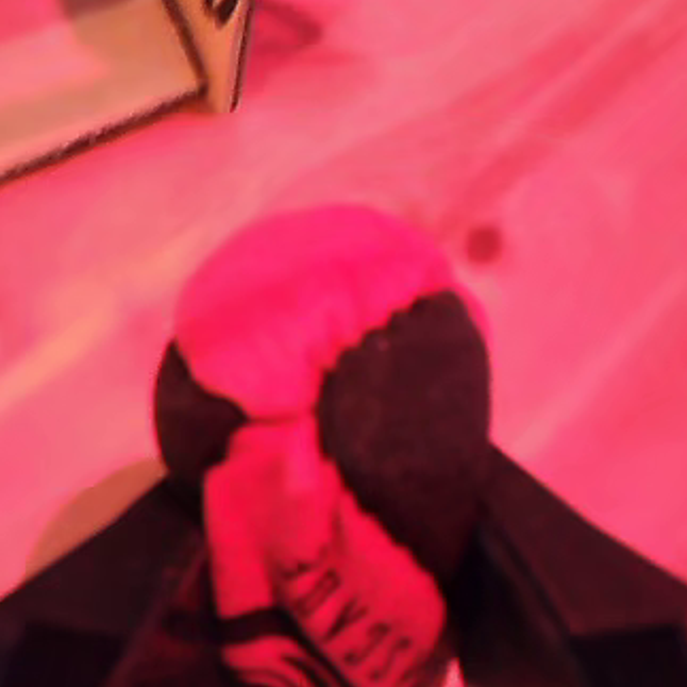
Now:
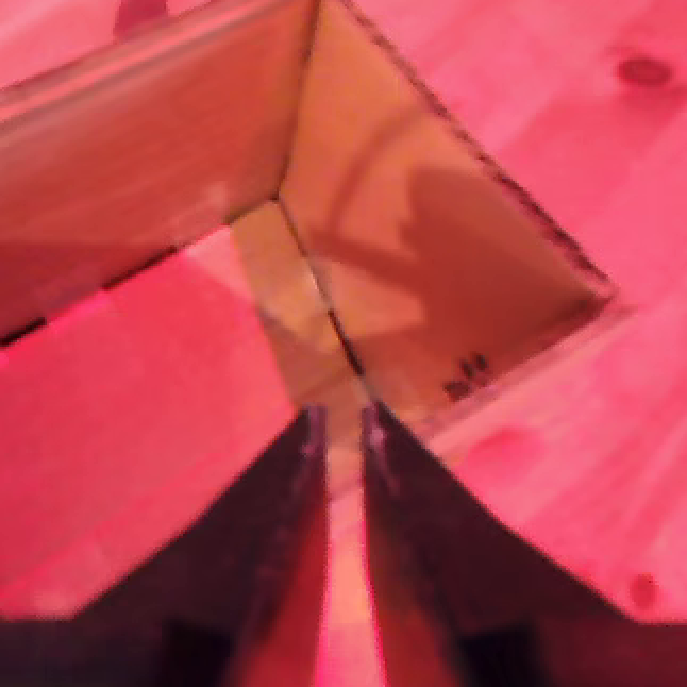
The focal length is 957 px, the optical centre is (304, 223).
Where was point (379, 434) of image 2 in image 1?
on the gripper
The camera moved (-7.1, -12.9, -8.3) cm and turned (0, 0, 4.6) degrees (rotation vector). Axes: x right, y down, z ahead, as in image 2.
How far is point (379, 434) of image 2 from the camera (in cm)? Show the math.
In image 1: it moves with the camera, so can't triangulate
Depth by eye ≈ 11.6 cm
